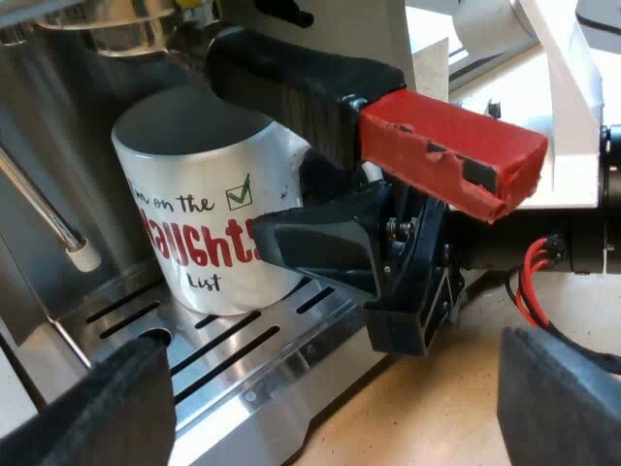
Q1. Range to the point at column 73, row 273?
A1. Maybe 31.8 centimeters.

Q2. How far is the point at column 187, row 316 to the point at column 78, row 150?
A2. Roughly 9.9 centimeters in a straight line.

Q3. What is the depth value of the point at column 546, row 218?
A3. Roughly 21.9 centimeters.

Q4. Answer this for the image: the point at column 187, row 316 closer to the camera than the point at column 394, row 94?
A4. No.

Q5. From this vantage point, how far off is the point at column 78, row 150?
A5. Roughly 29.1 centimeters.

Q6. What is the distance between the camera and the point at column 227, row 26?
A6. The point at column 227, row 26 sits about 20.8 centimeters away.

